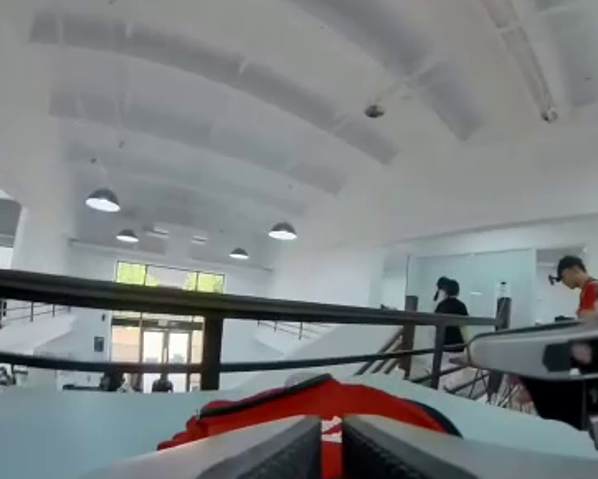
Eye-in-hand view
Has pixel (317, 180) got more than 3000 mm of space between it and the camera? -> yes
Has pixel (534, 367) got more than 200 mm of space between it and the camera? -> no
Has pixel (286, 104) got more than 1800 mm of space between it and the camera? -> yes
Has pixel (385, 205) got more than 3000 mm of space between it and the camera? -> yes
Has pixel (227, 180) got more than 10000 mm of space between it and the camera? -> no
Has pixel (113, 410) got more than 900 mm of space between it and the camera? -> no
